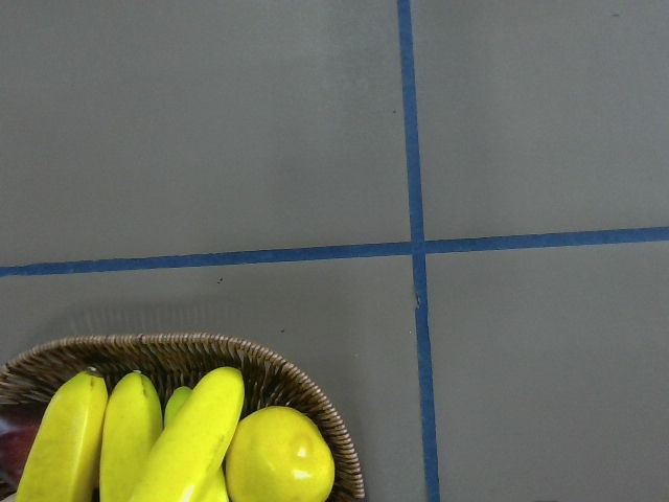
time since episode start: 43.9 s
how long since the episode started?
It's been 43.9 s since the episode started.
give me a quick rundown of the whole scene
A wicker basket of fruit sits at the lower left, holding yellow banana-like fruit, a round yellow one and a dark reddish one. The rest is a plain grey surface with blue lines crossing on it.
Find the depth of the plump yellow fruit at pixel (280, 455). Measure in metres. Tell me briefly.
About 0.307 meters.
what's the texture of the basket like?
It has a woven wicker texture with a braided-looking rim.
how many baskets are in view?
just one
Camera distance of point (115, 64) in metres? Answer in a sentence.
That's 0.410 meters.
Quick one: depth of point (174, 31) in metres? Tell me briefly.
Approximately 0.405 meters.
